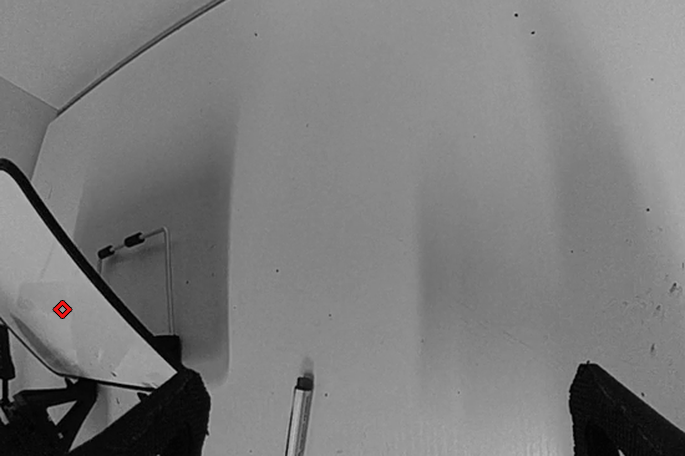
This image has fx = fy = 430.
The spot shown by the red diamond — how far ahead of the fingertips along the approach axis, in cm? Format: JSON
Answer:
{"result_cm": 12.3}
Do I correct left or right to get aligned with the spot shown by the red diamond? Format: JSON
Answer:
{"result": "left"}
